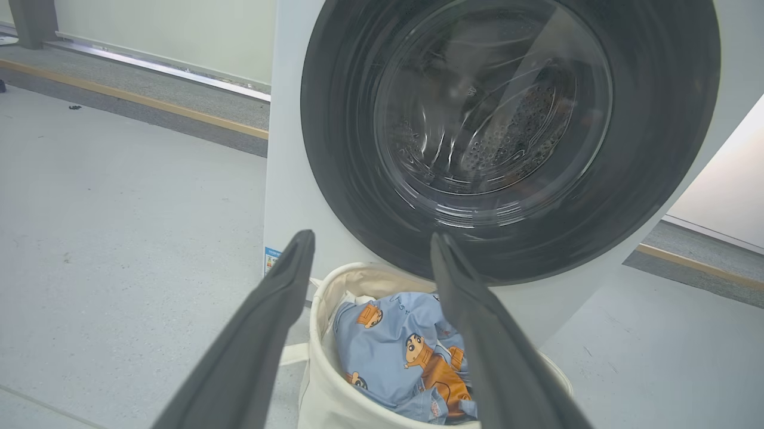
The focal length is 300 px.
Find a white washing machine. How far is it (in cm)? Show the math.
Pixel: (510, 124)
Edge pixels: (267, 172), (698, 172)
Apparent size = 698 - 267 = 431 px
Physical size ≈ 62.3 cm
Distance = focal length × physical size / apparent size = 300 × 62.3 / 431 = 43.4 cm
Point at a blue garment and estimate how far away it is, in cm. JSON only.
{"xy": [399, 341], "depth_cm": 41.5}
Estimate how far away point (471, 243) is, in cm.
45.4
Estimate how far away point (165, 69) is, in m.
1.323
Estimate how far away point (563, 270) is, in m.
0.428
